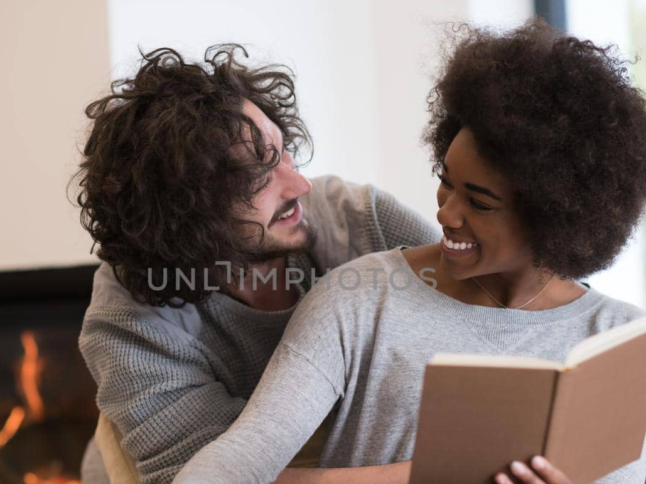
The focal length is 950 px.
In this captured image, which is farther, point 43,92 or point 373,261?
point 43,92

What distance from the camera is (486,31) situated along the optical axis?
146 centimetres

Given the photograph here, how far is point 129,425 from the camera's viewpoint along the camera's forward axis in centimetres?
141

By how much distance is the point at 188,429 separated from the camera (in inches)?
54.6

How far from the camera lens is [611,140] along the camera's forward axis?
1.30 m

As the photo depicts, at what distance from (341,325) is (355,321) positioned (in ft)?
0.08

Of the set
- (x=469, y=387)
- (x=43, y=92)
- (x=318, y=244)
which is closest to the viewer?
(x=469, y=387)

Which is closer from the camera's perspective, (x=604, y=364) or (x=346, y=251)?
(x=604, y=364)

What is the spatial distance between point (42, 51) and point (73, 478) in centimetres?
114

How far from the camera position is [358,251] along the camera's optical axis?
1702 mm

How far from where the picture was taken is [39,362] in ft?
8.27

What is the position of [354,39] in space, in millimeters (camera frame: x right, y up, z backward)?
(86, 562, -2653)

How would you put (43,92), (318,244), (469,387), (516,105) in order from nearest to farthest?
(469,387) → (516,105) → (318,244) → (43,92)

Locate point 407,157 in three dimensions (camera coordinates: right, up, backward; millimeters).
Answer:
(232, 233, -2619)

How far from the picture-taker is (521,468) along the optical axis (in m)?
1.09

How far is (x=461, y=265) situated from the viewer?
1351 mm

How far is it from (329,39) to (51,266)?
3.17ft

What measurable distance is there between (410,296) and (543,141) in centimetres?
30

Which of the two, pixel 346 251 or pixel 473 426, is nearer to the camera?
pixel 473 426

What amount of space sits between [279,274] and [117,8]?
922 mm

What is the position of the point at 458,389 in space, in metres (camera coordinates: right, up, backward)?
(0.15, -0.16, -1.03)

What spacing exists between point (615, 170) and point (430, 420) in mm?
480

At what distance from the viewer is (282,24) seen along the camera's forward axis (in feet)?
8.17
